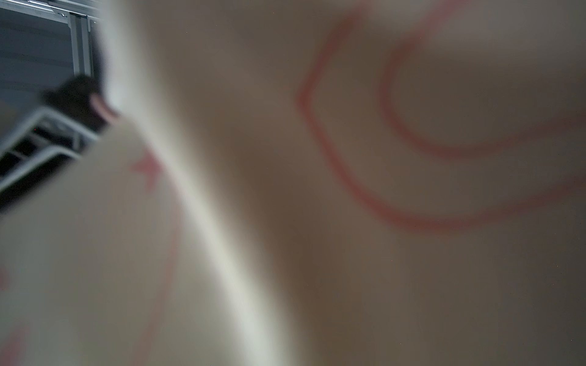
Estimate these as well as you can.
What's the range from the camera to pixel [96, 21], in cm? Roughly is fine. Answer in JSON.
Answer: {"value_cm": 48}
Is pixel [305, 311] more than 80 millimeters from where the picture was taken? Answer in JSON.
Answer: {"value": false}
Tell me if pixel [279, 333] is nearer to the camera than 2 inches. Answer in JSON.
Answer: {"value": false}
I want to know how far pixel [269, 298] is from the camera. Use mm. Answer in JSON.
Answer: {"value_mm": 53}
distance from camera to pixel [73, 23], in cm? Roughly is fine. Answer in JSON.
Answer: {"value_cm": 46}
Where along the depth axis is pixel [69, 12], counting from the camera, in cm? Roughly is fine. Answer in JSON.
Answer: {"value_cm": 46}
